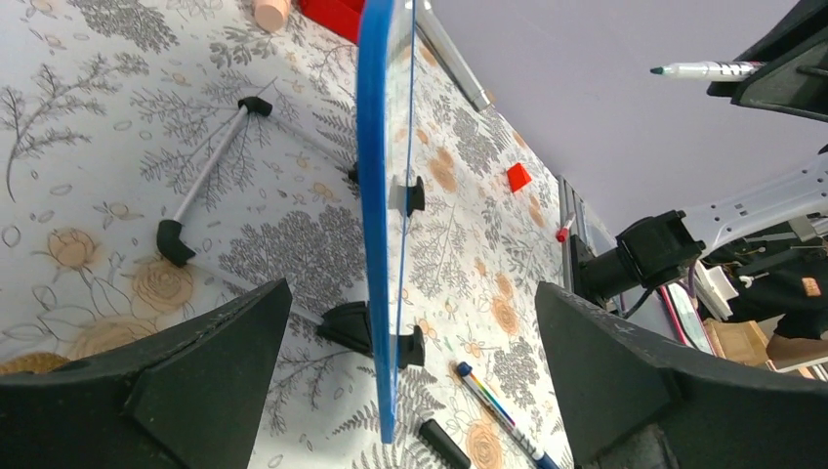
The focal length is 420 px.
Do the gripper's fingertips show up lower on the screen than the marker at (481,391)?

no

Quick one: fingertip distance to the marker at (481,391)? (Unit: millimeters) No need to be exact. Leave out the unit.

207

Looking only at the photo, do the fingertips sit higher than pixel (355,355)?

yes

